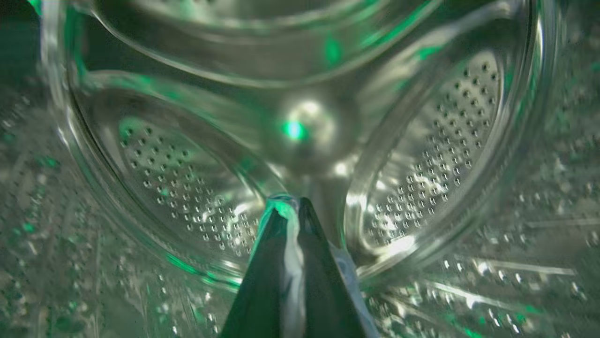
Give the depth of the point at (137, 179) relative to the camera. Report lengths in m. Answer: It's roughly 0.236 m from the lens.
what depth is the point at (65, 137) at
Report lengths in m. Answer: Looks like 0.194 m.
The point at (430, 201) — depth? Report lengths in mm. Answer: Looks like 271 mm.
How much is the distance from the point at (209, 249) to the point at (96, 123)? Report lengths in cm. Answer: I'd say 17.6 cm.
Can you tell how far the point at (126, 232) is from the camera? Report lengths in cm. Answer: Maybe 24.2 cm.
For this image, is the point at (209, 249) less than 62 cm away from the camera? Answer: Yes.
